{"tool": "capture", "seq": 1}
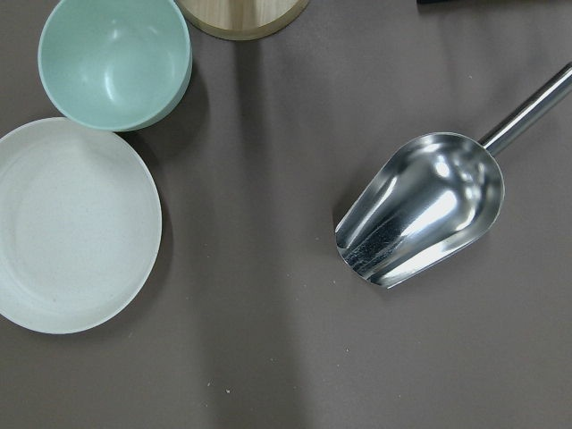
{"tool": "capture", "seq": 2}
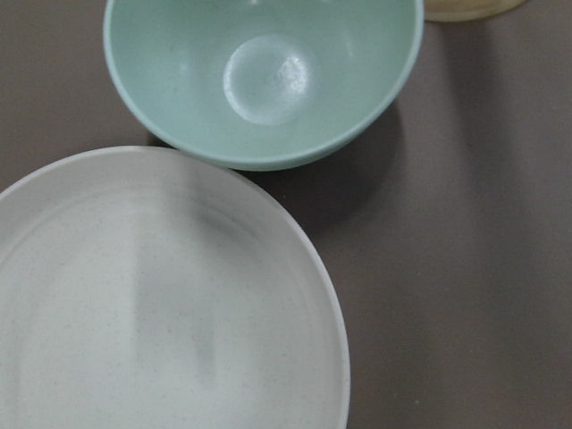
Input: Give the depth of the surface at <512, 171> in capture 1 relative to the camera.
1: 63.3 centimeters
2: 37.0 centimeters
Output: 2
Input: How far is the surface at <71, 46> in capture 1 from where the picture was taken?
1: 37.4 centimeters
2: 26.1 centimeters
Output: 1
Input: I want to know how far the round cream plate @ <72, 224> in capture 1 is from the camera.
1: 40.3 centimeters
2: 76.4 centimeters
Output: 1
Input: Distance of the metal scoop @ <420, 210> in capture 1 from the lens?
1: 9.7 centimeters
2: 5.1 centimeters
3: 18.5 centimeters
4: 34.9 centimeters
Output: 4
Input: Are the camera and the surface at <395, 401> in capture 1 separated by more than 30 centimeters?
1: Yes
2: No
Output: 1
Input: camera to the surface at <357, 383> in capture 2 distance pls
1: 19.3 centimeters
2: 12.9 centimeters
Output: 1
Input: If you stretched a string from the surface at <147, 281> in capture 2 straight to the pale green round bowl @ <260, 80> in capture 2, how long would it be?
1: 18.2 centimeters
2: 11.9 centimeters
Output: 2
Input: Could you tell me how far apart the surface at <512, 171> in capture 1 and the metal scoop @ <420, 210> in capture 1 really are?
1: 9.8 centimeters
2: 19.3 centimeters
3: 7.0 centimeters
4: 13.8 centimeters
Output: 1
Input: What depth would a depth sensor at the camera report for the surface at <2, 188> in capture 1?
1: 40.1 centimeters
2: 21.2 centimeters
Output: 1
